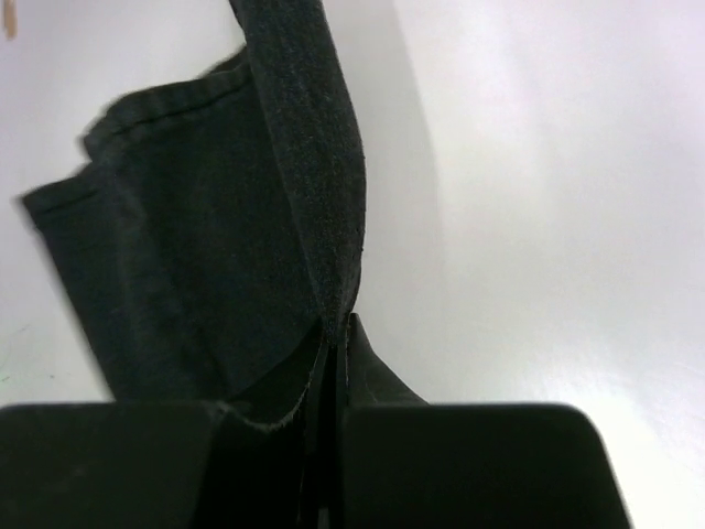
In terms of distance to the camera, between the spot at pixel (301, 381) and the trousers at (197, 219) the larger belongs to the trousers at (197, 219).
The spot at pixel (418, 331) lies at a distance from the trousers at (197, 219) of about 0.123 m.
In this photo, of the spot at pixel (684, 452) and the spot at pixel (425, 31), the more distant one is the spot at pixel (425, 31).
Seen from the camera, the spot at pixel (366, 88) lies at a depth of 0.218 m.
The camera is separated from the spot at pixel (381, 349) by 0.194 m.
The depth of the spot at pixel (392, 84) is 0.217 m.
